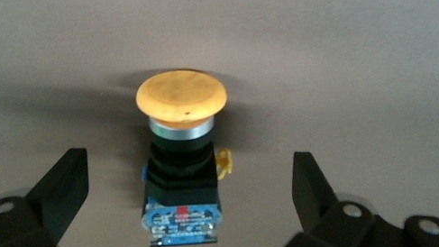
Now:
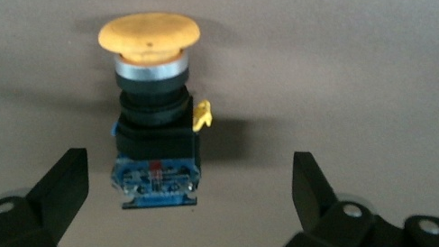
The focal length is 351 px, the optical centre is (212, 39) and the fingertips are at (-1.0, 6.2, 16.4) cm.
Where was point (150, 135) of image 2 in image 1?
[179, 185]
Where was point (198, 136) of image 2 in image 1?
[220, 181]
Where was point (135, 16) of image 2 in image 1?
[166, 75]
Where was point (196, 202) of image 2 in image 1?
[216, 240]
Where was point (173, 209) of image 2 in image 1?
[195, 245]
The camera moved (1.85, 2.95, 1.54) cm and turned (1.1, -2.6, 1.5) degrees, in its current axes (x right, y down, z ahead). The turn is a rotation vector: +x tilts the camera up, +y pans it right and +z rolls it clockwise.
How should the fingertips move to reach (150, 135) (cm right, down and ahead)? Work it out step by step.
In image 1: (179, 185)
Lens distortion: small
Without the rotation = (179, 185) rotated by (-1.1, 2.6, -1.5) degrees = (199, 193)
Parallax in y = 193 − 135 = 58 px
Pixels from centre = 193 − 39 = 154 px
Depth = (focal length × move down − pixels from centre × move ahead) ÷ parallax = (351 × 2.95 − 154 × 1.54) ÷ 58 = (1035.45 − 237.16) ÷ 58 = 798.29 ÷ 58 = 13.8 cm
Right of the camera = (x − centre x) × depth ÷ focal length = (150 − 212) × 13.8 ÷ 351 = -2.4 cm
Down from the camera = (y − centre y) × depth ÷ focal length = (135 − 39) × 13.8 ÷ 351 = 3.8 cm
Offset = (right, down, depth) − fingertips = (-2.4, 3.8, 13.8) − (-1.0, 6.2, 16.4) = (-1.4, -2.4, -2.6) cm
Between the fingers? no
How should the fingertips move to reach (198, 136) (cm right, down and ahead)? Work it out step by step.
In image 1: (220, 181)
Lens distortion: small
Without the rotation = (220, 181) rotated by (-1.1, 2.6, -1.5) degrees = (240, 189)
Parallax in y = 189 − 136 = 53 px
Pixels from centre = 189 − 39 = 150 px
Depth = (focal length × move down − pixels from centre × move ahead) ÷ parallax = (351 × 2.95 − 150 × 1.54) ÷ 53 = (1035.45 − 231) ÷ 53 = 804.45 ÷ 53 = 15.2 cm
Right of the camera = (x − centre x) × depth ÷ focal length = (198 − 212) × 15.2 ÷ 351 = -0.6 cm
Down from the camera = (y − centre y) × depth ÷ focal length = (136 − 39) × 15.2 ÷ 351 = 4.2 cm
Offset = (right, down, depth) − fingertips = (-0.6, 4.2, 15.2) − (-1.0, 6.2, 16.4) = (0.4, -2.0, -1.2) cm
Between the fingers? no
